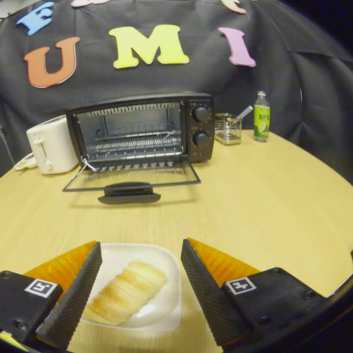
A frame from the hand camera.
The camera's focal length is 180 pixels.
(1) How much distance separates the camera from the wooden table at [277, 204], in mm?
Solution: 285
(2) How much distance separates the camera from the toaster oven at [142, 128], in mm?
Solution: 531
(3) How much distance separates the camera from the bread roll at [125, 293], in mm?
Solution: 130
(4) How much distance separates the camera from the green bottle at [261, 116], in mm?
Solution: 518
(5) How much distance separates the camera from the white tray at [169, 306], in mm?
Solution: 136
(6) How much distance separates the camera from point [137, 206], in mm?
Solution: 296
